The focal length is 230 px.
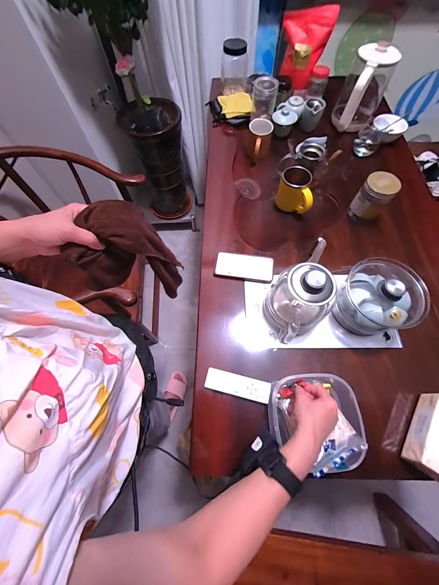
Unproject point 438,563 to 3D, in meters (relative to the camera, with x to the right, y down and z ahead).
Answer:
(0.585, 0.726, 0.607)

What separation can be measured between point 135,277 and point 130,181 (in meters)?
0.395

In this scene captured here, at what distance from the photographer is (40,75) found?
0.933 meters

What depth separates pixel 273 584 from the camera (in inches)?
23.77

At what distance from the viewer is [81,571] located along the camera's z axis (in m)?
0.154

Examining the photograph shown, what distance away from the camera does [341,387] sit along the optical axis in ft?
1.643

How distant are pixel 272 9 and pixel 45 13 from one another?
2.999 feet

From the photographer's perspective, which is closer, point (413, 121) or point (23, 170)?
point (23, 170)

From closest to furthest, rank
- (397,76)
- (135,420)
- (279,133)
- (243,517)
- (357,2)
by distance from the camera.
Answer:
(243,517) → (135,420) → (279,133) → (357,2) → (397,76)

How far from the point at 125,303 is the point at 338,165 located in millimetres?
938

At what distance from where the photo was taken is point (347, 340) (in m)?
0.557

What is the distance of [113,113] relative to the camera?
43.17 inches

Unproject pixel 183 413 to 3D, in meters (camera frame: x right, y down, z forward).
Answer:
(-0.188, 0.628, 1.174)

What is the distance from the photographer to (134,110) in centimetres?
108.9

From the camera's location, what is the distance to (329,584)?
0.588 m

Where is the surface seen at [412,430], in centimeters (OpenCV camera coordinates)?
(39.5, 28.3, 46.4)

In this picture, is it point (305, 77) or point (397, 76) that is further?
point (397, 76)

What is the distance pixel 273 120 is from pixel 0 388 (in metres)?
1.050

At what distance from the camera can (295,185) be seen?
0.648 m

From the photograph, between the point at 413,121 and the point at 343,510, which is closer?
the point at 343,510

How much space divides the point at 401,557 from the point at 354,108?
1.373 meters

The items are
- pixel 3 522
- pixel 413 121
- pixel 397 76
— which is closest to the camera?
pixel 3 522

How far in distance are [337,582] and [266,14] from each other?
6.753ft
